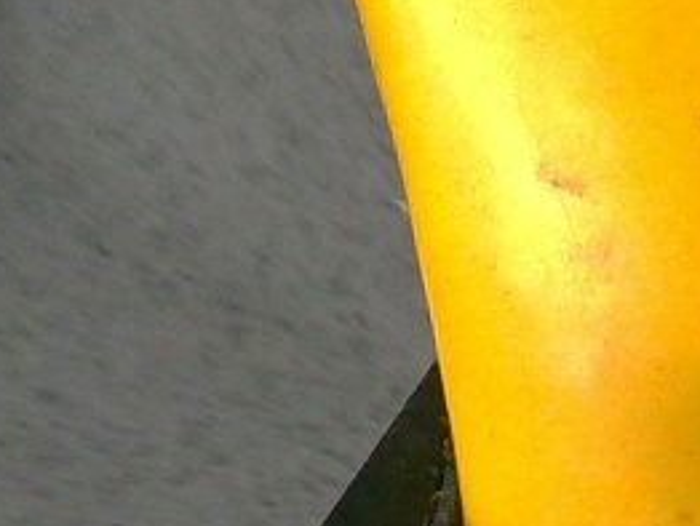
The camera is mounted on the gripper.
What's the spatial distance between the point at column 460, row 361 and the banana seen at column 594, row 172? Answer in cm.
Estimated: 1.7 centimetres.
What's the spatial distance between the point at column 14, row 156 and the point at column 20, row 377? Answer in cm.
Estimated: 7.3 centimetres.
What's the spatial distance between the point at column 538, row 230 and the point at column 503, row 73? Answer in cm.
Estimated: 1.2 centimetres.
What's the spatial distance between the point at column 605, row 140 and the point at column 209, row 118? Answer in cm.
Estimated: 25.7 centimetres.
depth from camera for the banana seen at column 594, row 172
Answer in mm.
It's about 72 millimetres away.
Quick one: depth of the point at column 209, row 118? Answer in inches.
Approximately 12.6 inches.
